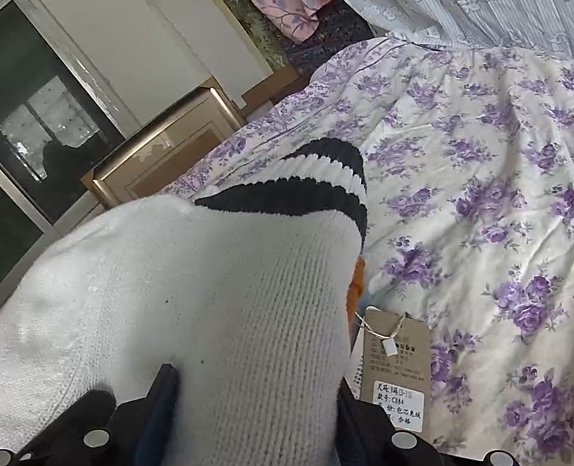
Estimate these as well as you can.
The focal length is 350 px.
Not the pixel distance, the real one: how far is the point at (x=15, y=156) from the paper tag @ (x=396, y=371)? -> about 151.2 centimetres
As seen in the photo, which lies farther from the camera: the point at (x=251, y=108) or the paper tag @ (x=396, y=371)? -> the point at (x=251, y=108)
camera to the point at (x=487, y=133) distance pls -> about 36.7 centimetres
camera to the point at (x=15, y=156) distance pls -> about 106.4 centimetres
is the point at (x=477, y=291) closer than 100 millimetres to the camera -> no
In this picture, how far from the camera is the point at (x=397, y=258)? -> about 27.8 centimetres
